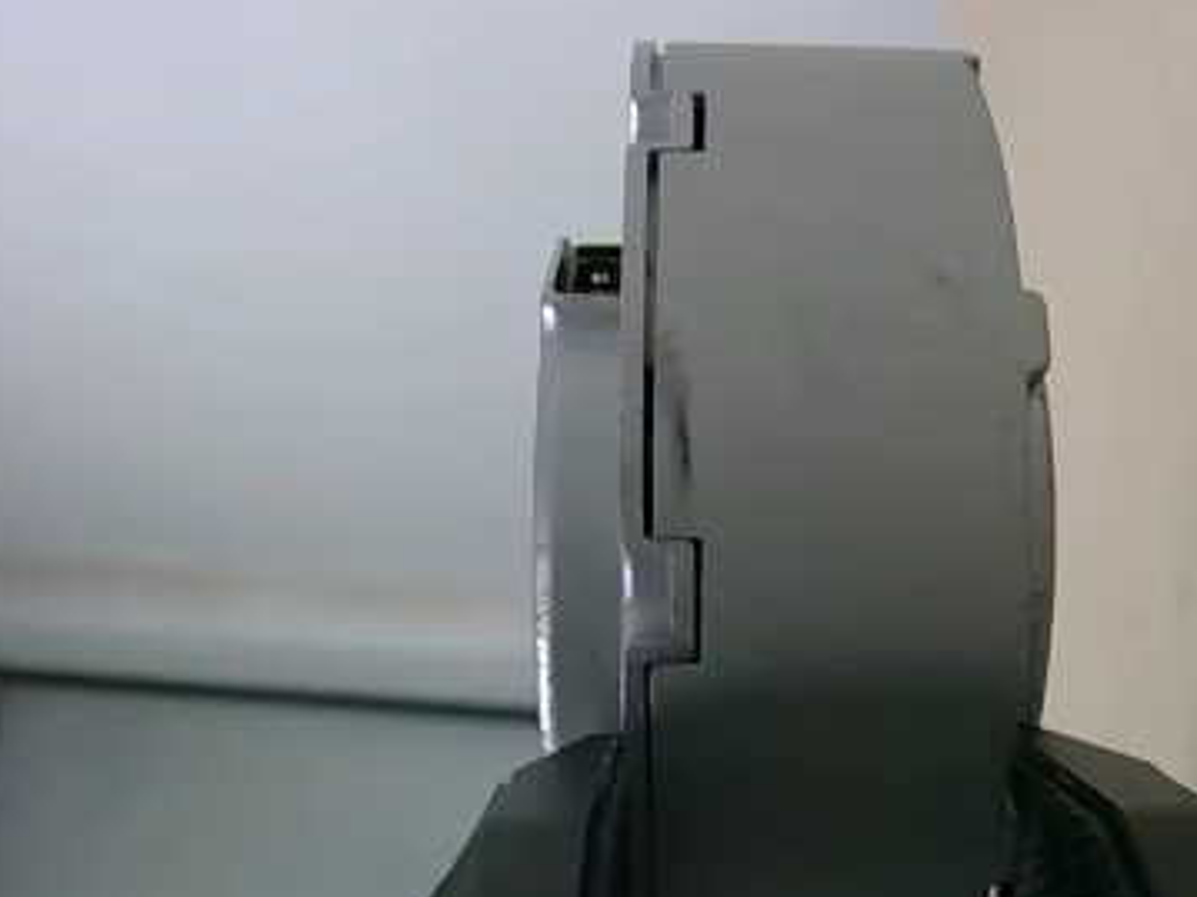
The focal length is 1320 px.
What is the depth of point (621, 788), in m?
0.086
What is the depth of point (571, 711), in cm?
9.8
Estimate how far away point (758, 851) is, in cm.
9.3
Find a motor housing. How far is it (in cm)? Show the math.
Location: (838, 491)
Endpoints: (538, 553), (1051, 553)
Span in the image = 1051 − 538 = 513 px
Physical span ≈ 3.7 cm
Distance = focal length × physical span / span in the image = 1320 × 3.7 / 513 = 9.5 cm
